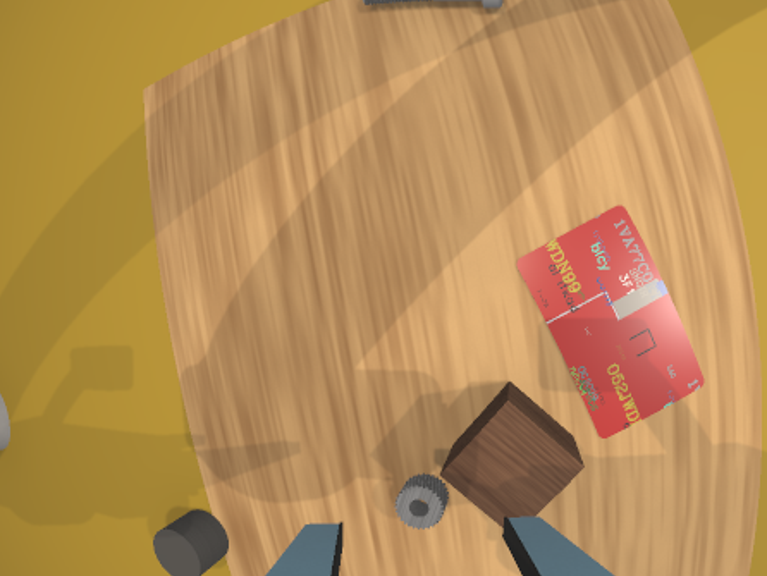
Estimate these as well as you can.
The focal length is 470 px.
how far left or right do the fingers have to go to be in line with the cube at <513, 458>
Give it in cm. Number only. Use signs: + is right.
3.8

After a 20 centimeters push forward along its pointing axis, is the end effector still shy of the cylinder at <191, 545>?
nope

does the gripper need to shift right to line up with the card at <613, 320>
yep

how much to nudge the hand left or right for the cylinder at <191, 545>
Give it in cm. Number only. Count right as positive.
-10.9

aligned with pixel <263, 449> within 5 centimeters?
nope

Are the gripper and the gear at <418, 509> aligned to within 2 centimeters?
nope

